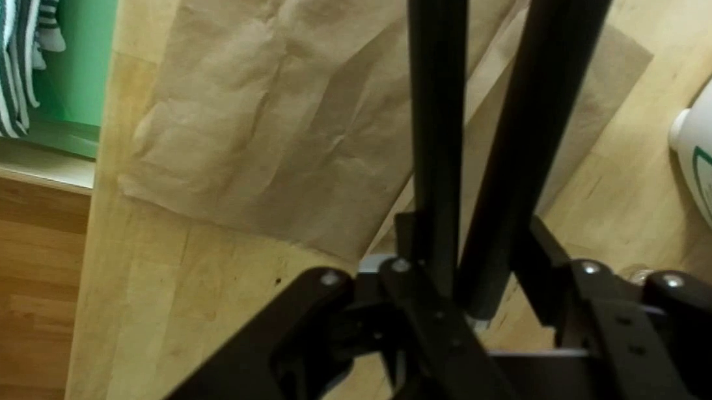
the spot at pixel 612,356/the spot at pixel 587,43 closer to camera ... The spot at pixel 612,356.
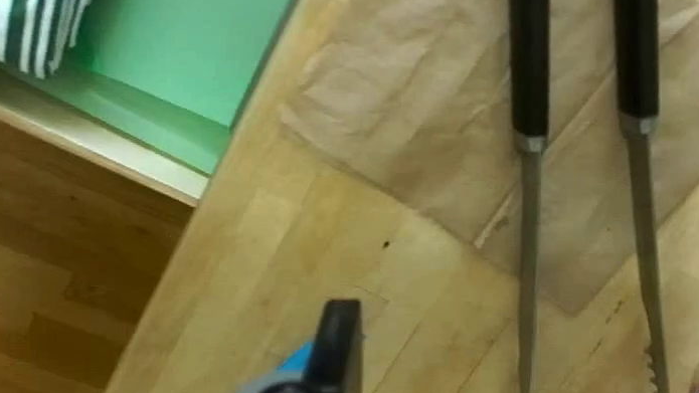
the spot at pixel 57,172/the spot at pixel 231,298 closer to camera ... The spot at pixel 231,298.
